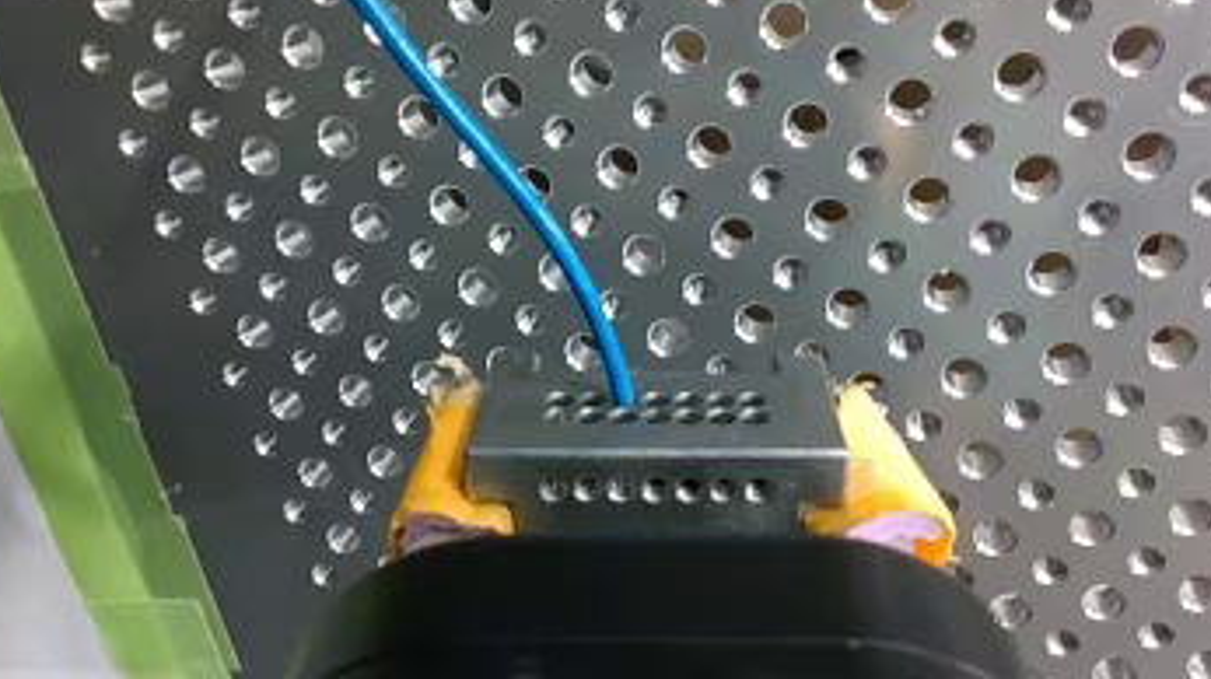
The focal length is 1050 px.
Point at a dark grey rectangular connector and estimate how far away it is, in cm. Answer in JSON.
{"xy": [708, 460], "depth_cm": 11.9}
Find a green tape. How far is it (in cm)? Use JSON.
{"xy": [57, 390], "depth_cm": 27.7}
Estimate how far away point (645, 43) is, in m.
0.210
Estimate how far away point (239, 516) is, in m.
0.280
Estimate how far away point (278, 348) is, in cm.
25.7
